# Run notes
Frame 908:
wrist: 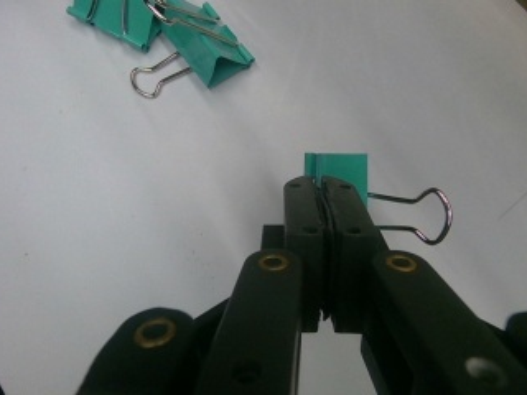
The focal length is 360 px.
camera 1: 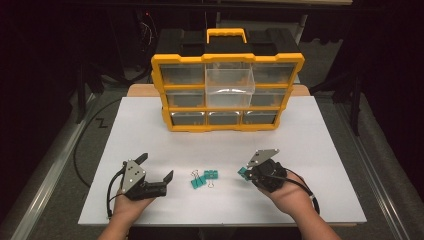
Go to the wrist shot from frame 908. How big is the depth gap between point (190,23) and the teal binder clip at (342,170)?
29 millimetres
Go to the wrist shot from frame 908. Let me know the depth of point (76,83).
175 millimetres
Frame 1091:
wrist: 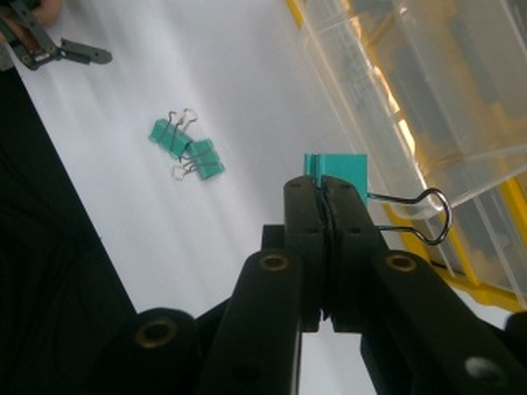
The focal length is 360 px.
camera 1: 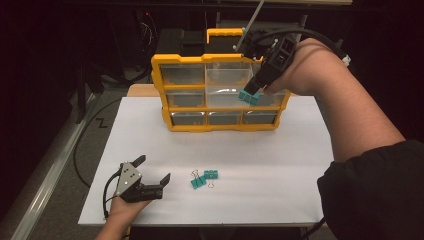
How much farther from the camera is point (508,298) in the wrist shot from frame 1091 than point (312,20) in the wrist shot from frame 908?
76 millimetres
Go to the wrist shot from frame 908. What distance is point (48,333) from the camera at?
145 millimetres
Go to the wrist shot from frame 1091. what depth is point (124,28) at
422 millimetres
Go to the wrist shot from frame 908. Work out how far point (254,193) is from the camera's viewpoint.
166 millimetres
